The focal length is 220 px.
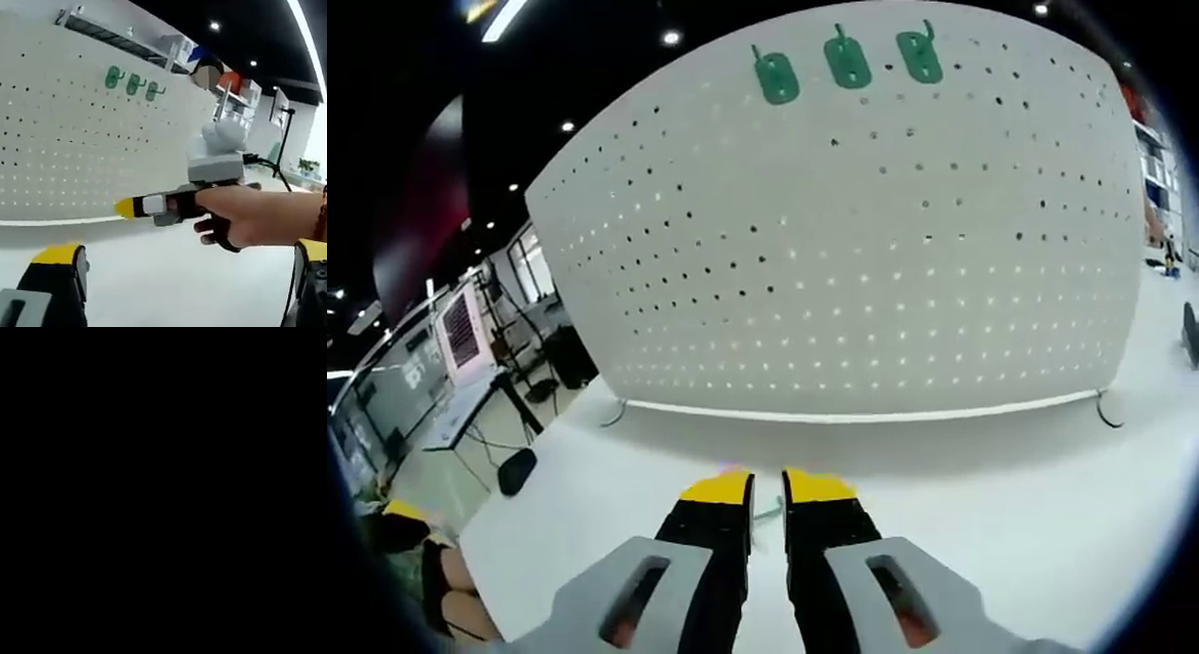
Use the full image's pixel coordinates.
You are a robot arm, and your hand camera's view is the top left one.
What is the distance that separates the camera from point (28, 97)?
0.297m

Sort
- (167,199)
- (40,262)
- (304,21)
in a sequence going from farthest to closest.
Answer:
(304,21) > (167,199) > (40,262)

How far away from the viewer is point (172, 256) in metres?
0.423

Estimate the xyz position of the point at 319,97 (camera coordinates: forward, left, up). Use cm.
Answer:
(429.7, -397.3, 163.3)

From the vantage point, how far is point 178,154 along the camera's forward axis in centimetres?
58.5

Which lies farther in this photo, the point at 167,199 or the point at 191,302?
the point at 191,302

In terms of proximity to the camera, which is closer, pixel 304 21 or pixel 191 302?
pixel 191 302

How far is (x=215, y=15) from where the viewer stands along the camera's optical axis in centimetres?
283.0

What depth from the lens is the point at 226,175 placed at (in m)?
0.233

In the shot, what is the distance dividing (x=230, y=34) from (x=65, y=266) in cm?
418.1

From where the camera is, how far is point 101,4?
7.432 ft

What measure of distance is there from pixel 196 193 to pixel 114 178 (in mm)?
276

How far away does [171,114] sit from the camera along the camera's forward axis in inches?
20.39

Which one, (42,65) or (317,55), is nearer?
(42,65)

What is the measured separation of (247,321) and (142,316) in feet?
0.539

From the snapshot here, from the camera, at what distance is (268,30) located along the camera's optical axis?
9.000ft

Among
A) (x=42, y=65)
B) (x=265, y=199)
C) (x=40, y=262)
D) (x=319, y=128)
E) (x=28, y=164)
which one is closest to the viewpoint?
(x=40, y=262)

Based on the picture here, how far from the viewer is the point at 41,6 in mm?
1764

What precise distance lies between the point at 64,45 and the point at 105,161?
24.5 cm

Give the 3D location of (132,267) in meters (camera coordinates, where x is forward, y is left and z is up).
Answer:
(0.359, 0.060, -0.188)

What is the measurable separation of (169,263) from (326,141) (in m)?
5.532

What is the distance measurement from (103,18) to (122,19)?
0.304 m

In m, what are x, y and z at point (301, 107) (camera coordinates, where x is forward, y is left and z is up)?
(4.691, -3.578, 1.412)
